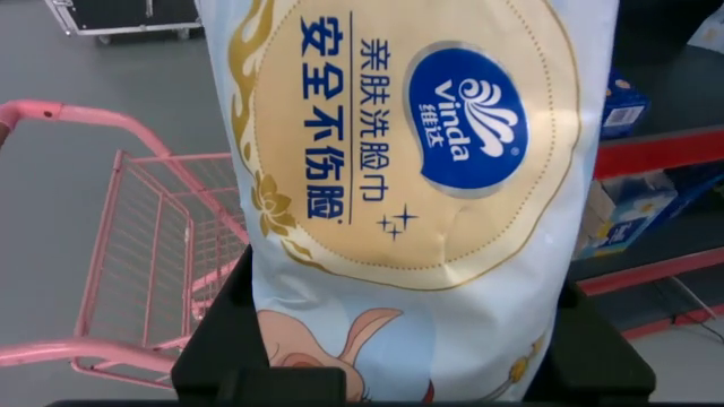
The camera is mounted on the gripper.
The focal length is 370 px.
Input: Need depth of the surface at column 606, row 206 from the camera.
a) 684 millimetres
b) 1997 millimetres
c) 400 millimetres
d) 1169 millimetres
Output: a)
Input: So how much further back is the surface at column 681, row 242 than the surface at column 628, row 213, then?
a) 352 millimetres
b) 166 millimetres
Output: b)
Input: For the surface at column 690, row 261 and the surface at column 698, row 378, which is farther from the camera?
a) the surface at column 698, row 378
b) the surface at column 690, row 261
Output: a)
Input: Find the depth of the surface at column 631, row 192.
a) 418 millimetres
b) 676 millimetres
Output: b)
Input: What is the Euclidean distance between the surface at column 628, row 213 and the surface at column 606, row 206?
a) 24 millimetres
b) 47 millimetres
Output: b)
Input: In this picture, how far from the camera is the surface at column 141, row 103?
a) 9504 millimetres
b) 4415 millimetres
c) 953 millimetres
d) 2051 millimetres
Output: d)
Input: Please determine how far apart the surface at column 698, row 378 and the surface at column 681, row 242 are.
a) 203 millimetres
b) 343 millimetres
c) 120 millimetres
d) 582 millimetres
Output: d)
